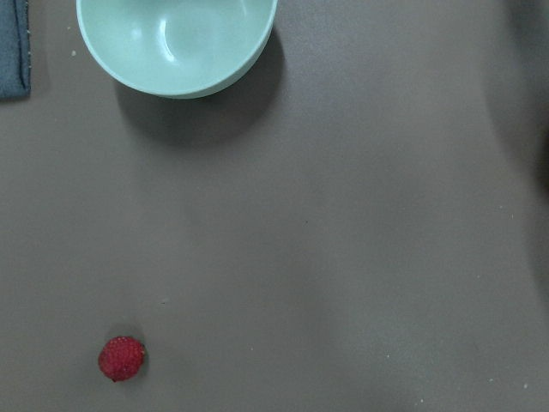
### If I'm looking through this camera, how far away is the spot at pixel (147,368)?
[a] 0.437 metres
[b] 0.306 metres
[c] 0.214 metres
b

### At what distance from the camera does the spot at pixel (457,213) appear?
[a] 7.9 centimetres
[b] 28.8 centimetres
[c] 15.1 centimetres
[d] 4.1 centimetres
b

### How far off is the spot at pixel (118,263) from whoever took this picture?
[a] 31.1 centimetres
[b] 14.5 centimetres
a

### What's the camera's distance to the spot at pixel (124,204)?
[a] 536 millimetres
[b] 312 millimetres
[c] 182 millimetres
b

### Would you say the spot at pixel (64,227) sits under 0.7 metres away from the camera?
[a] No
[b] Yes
b

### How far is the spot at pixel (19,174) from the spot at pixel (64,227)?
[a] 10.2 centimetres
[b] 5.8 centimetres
b

